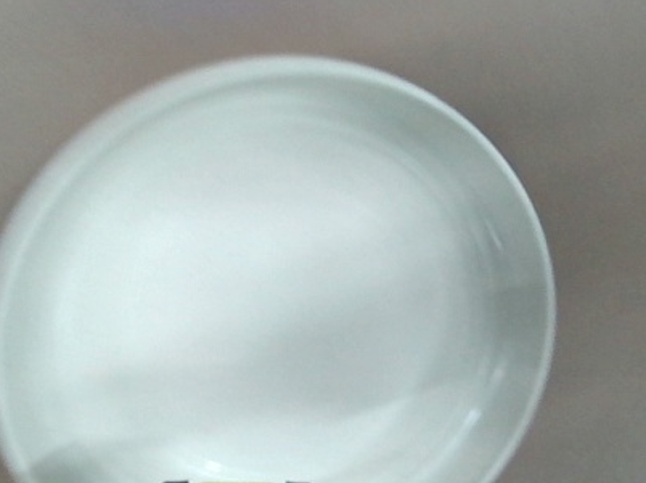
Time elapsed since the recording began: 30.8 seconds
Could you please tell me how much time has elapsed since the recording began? 30.8 seconds
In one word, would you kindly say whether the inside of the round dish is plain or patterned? Plain
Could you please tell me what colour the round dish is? The round dish is white.
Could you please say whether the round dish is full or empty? It looks empty.
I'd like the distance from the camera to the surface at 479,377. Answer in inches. Approx. 9.7 inches.
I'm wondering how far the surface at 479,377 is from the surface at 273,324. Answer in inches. Approx. 3.4 inches.
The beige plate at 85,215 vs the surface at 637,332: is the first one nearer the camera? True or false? True.
